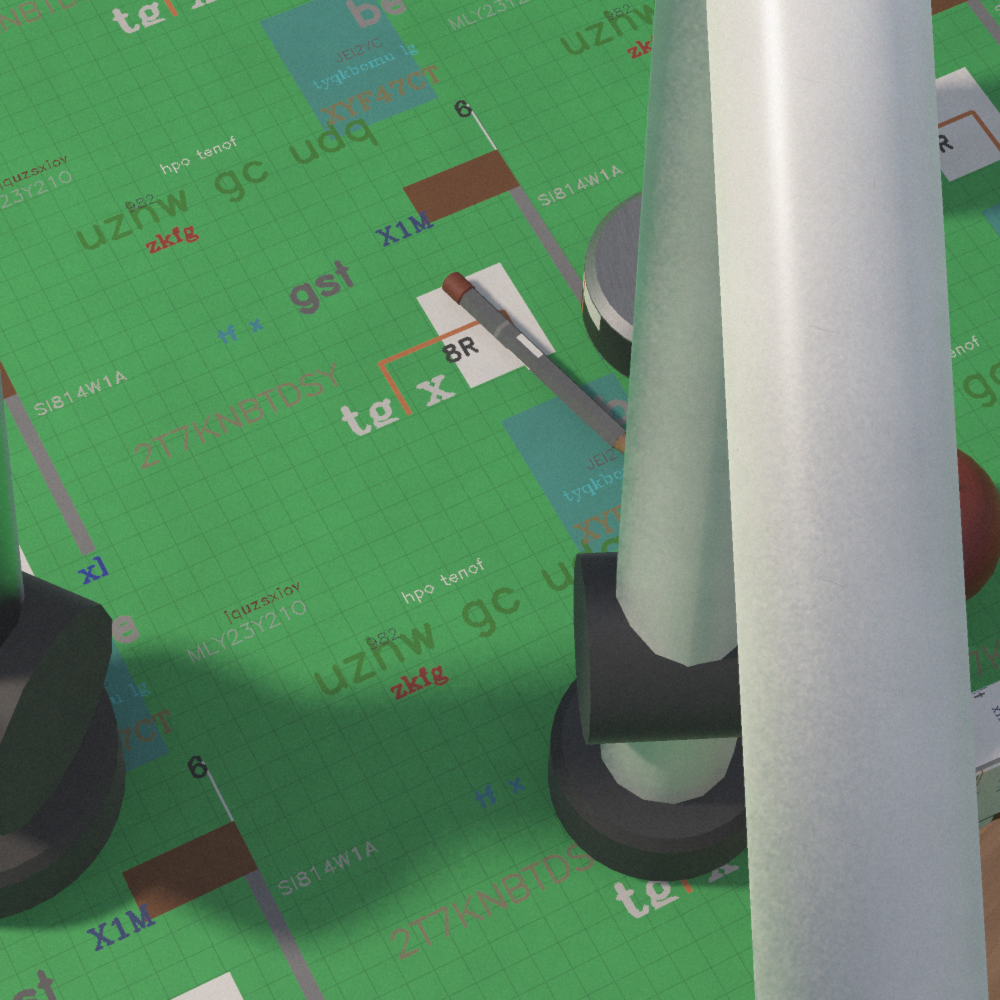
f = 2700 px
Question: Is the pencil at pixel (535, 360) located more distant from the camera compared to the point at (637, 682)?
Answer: yes

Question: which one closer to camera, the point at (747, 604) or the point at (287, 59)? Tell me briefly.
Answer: Should be the point at (747, 604).

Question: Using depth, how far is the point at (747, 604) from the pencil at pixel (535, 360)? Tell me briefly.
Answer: Best guess: 52.4 cm.

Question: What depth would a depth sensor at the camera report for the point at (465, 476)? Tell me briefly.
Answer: It's 106.5 cm away.

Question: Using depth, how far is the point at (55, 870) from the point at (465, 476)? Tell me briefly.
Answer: Estimated: 22.9 cm.

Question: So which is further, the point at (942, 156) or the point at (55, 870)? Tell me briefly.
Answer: The point at (942, 156), by depth.

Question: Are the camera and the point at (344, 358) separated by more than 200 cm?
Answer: no

